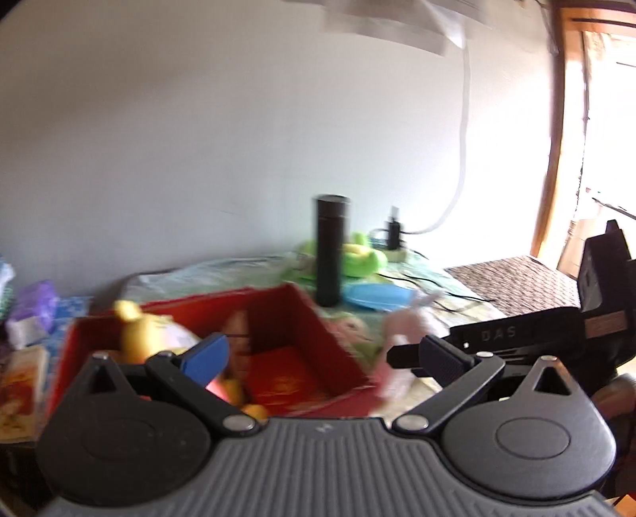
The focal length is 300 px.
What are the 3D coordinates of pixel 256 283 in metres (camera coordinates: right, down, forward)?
(-0.148, 0.039, 0.609)

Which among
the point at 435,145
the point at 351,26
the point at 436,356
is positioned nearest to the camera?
the point at 436,356

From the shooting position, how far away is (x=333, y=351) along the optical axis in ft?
0.938

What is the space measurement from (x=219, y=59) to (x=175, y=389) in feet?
2.227

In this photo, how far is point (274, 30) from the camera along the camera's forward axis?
20.17 inches

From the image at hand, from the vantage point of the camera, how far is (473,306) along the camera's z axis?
56.9 centimetres

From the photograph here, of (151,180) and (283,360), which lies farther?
(151,180)

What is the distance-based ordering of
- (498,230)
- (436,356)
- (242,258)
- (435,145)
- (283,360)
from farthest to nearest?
(498,230) → (435,145) → (242,258) → (283,360) → (436,356)

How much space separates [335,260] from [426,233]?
525 millimetres

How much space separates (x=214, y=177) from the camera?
2.018ft

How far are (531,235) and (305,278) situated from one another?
4.096ft

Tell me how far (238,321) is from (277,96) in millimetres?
516

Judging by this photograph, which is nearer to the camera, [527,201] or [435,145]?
[435,145]

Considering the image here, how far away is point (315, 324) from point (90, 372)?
0.849 feet

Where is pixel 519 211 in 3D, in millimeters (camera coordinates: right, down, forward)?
(860, -238, 1113)

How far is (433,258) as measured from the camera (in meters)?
0.991

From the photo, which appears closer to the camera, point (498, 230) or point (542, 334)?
point (542, 334)

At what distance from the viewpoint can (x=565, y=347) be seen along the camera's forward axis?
0.106 meters

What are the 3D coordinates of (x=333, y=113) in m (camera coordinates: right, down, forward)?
(0.015, -0.370, 0.659)

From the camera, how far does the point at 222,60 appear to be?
1.658ft

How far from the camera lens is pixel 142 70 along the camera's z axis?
1.449ft

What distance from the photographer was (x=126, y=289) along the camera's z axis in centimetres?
54.0

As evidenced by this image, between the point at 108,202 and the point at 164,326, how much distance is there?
48.4 centimetres
